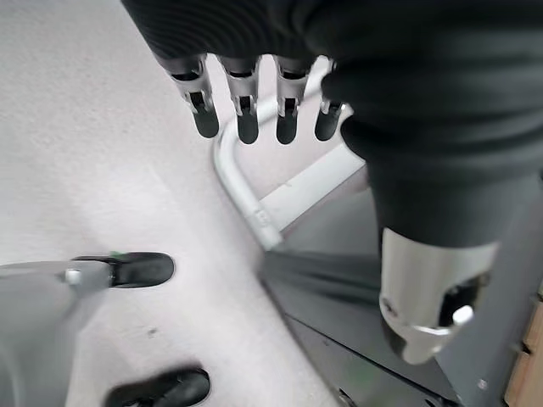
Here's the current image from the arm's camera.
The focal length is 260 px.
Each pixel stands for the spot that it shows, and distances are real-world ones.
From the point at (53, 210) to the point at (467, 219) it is 65 cm.
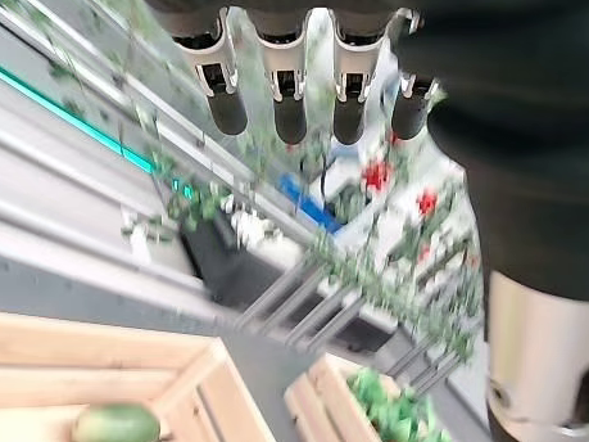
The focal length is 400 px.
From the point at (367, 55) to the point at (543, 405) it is 11 cm.
